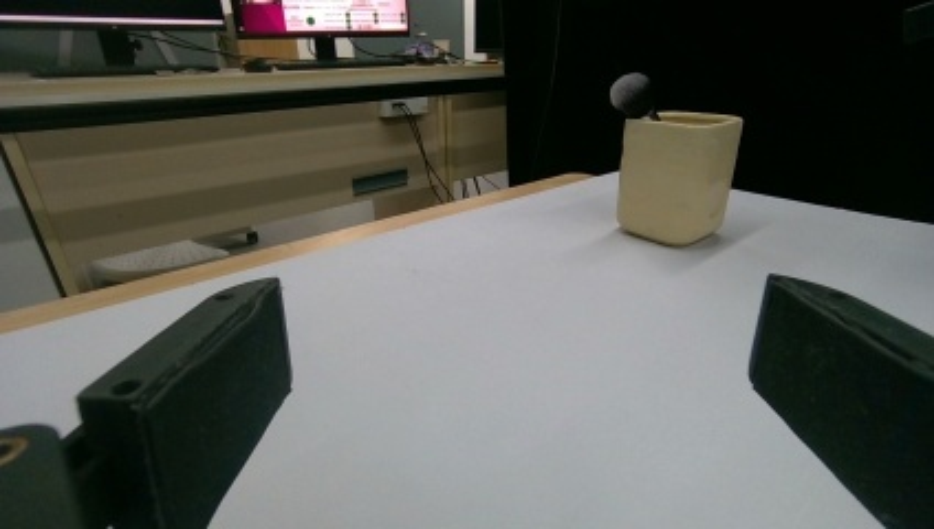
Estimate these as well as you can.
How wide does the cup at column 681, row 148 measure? 94 millimetres.
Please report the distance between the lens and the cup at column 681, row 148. 395 millimetres.
